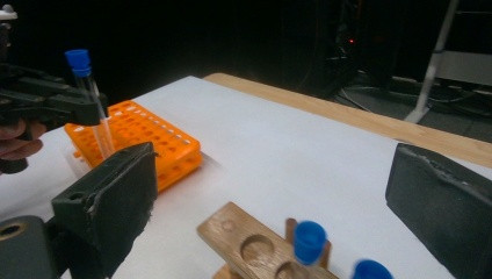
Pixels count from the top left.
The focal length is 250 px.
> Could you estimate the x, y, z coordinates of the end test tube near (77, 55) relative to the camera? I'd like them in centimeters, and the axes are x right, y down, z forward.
-14.0, -7.0, 20.8
